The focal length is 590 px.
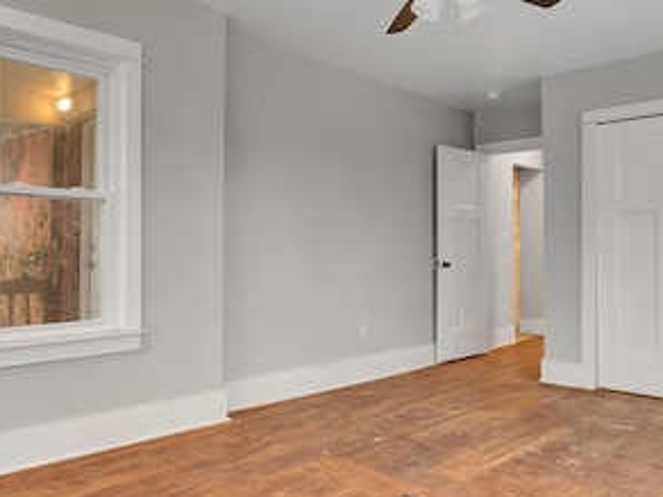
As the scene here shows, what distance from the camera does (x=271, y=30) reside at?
4.01 metres

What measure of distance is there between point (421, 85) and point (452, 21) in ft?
4.96

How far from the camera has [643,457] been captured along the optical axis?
3196mm

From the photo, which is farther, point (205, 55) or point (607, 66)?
point (607, 66)

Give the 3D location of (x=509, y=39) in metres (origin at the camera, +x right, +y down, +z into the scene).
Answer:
(1.19, -1.42, 4.18)

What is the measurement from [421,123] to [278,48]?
5.97 ft

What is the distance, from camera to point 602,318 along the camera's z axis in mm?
4742

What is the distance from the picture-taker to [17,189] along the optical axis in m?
2.82

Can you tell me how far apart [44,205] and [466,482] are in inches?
99.0

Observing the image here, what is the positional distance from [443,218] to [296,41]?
89.6 inches

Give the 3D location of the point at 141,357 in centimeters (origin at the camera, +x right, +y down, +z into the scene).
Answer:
(-109, 62, 325)

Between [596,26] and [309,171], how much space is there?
6.95ft

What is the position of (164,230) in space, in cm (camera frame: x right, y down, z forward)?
(-99, -10, 338)

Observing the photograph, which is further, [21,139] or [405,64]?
[405,64]

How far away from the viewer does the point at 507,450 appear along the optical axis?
324 centimetres

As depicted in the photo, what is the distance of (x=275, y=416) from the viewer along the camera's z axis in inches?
150

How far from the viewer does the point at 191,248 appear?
352 centimetres

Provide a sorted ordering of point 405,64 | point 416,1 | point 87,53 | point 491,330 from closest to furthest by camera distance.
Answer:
1. point 416,1
2. point 87,53
3. point 405,64
4. point 491,330

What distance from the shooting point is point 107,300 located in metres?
3.21

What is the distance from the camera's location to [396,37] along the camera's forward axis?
13.5 ft

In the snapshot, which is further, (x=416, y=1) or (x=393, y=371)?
(x=393, y=371)

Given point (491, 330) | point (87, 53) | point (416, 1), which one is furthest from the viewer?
point (491, 330)

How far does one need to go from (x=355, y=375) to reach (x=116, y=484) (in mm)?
2520
